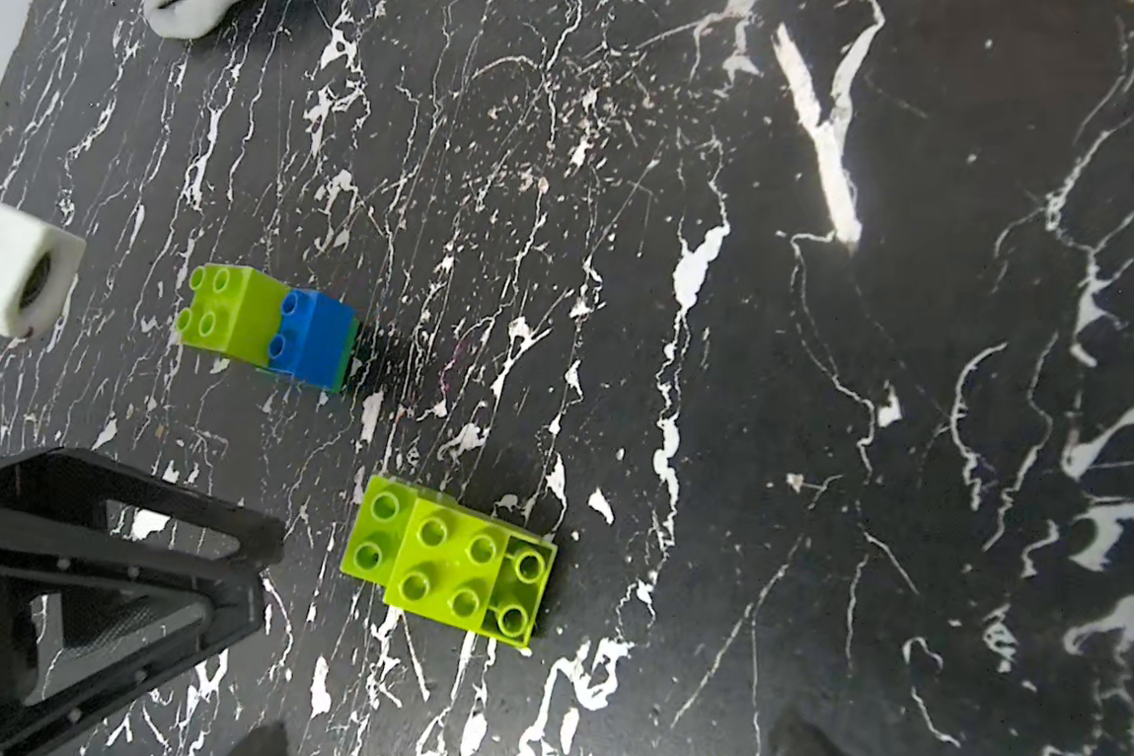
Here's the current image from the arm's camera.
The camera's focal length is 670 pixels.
Pick the farther one: the blue brick at (308, 348) or the lime-green brick at (459, 567).
=> the blue brick
